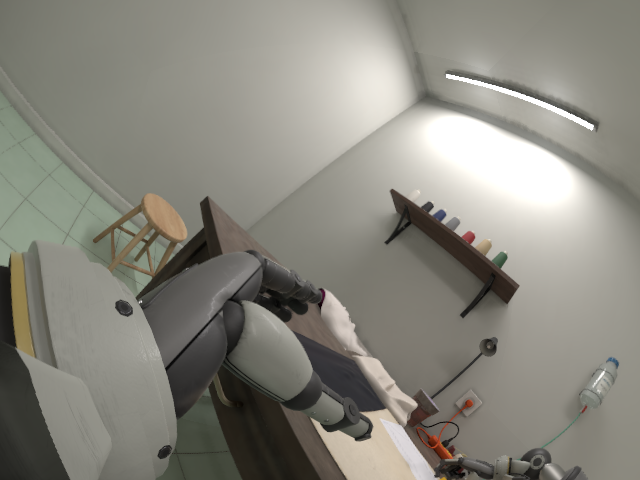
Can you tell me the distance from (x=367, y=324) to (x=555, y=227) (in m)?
1.117

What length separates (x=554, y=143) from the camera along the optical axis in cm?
108.2

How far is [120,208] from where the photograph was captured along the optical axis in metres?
1.298

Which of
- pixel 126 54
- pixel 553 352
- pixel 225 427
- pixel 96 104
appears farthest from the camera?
pixel 96 104

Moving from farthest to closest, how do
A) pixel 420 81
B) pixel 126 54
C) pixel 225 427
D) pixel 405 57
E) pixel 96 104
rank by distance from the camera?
pixel 420 81
pixel 405 57
pixel 96 104
pixel 126 54
pixel 225 427

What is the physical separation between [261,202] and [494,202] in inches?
62.51

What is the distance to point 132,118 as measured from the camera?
1063 mm

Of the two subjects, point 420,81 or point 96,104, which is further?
point 420,81

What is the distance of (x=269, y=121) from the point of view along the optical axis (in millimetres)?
1525

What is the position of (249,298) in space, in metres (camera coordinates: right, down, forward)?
(-0.027, 0.022, 0.090)

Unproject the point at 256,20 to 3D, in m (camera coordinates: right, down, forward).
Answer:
(-0.383, -1.324, 1.063)

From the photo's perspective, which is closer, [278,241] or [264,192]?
[278,241]

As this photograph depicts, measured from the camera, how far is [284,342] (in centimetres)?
7.6

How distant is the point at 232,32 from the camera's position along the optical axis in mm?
1053

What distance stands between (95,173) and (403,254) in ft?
6.298

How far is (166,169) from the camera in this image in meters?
1.359

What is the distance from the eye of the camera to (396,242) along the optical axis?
129.4cm

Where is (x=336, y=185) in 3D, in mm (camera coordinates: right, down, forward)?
(118, -391, 1763)

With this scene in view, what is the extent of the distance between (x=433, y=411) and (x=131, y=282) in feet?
4.860

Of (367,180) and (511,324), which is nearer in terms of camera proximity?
(511,324)

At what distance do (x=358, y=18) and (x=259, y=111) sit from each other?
40.42 inches

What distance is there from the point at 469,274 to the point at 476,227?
0.271m

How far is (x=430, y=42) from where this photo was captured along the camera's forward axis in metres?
1.403
